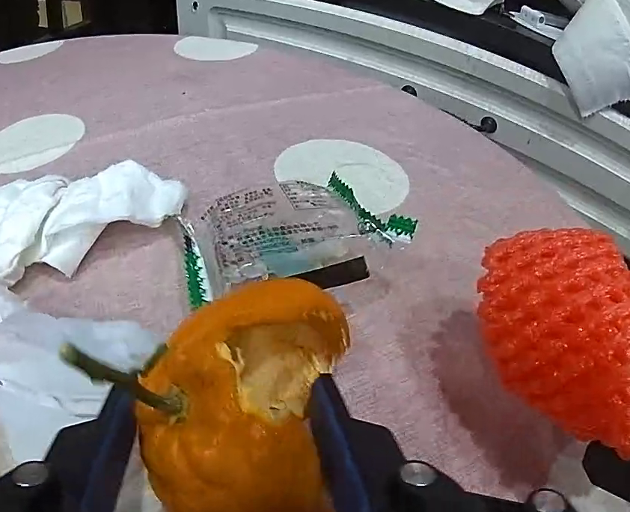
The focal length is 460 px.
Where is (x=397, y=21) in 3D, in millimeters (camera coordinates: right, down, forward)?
(101, -256, 458)

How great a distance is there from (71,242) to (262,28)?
0.46 m

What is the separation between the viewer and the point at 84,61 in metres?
0.33

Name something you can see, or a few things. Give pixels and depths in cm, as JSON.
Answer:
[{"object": "round desk", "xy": [412, 180], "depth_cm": 24.6}, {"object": "hollowed orange peel", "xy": [240, 450], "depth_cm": 8.5}]

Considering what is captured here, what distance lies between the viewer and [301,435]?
0.304ft

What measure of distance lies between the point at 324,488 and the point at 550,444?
105 millimetres

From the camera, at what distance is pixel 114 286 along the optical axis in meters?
0.17

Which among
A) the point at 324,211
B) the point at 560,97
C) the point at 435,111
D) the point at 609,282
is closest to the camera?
the point at 609,282

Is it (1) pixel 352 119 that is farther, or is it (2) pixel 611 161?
(2) pixel 611 161

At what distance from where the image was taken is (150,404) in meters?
0.09

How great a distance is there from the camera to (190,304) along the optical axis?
17.0cm

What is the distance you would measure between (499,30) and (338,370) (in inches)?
16.64

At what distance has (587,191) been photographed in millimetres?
454

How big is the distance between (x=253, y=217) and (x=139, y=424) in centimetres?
9.8

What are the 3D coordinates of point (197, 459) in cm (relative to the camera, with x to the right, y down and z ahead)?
(-2.2, 4.1, 8.4)

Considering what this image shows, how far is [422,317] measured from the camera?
0.594 feet

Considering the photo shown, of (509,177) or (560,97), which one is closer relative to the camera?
(509,177)

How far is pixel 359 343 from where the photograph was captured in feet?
0.55
